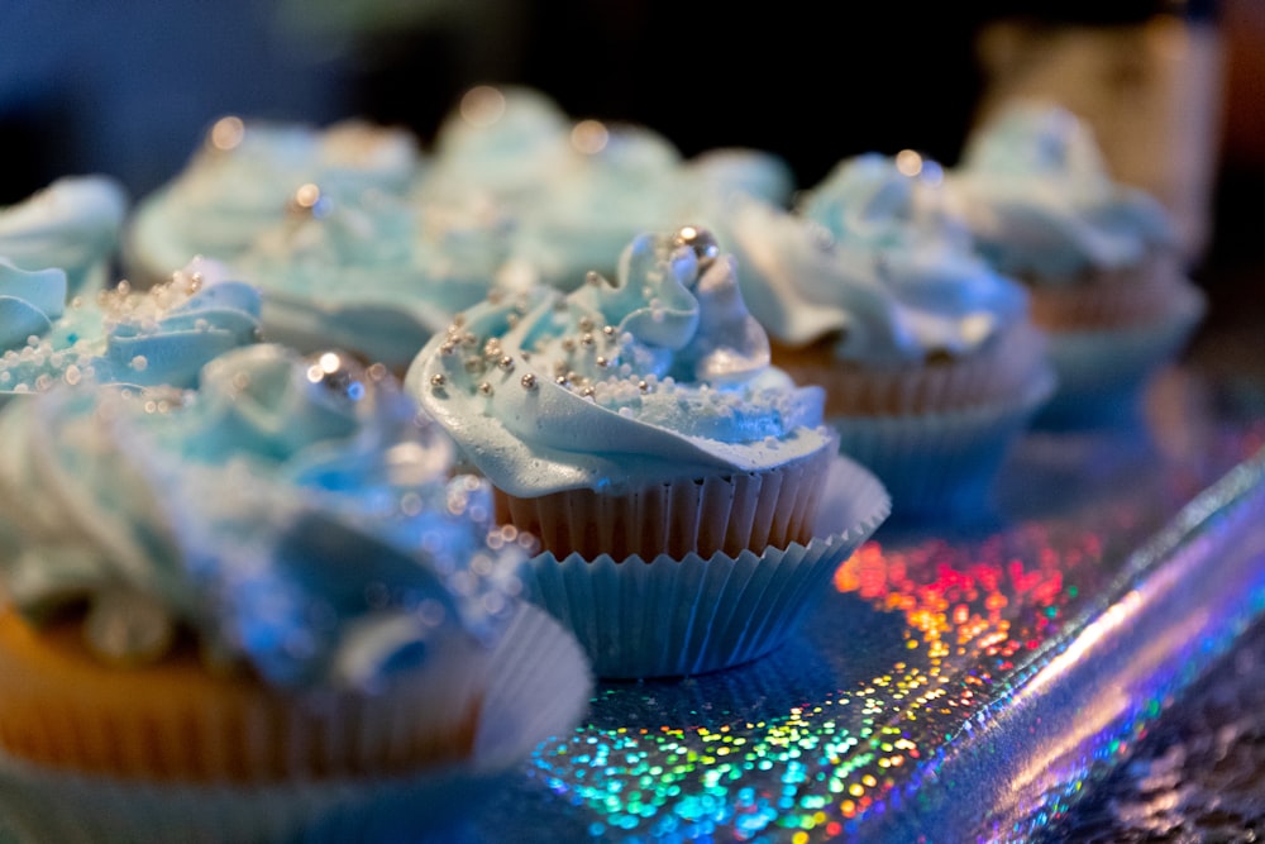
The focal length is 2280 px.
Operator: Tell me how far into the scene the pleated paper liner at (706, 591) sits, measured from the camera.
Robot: 421mm
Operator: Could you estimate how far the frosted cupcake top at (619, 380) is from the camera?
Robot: 420mm
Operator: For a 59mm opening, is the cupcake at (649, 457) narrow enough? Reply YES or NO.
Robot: NO
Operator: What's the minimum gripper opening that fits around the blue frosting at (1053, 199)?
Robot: 58mm
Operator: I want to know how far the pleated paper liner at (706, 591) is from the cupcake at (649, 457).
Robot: 29mm
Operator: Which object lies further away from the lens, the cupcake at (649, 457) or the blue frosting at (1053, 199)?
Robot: the blue frosting
